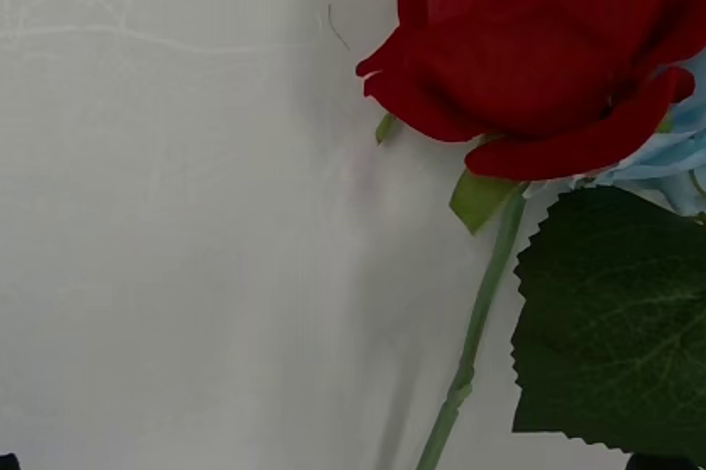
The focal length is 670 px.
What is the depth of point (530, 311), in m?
0.160
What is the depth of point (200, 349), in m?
0.211
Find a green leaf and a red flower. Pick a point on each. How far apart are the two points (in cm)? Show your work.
Green leaf: at (625, 322), depth ≈ 15.4 cm
Red flower: at (569, 17), depth ≈ 14.4 cm
Offset in the image plane ≈ 7.1 cm
Depth offset = 15.4 − 14.4 = 1.0 cm
Total distance = √(offset in the image plane² + depth offset²) = √(7.1² + 1.0²) = 7.2 cm
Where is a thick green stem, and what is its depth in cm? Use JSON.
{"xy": [463, 389], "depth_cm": 21.8}
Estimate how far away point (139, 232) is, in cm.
20.6
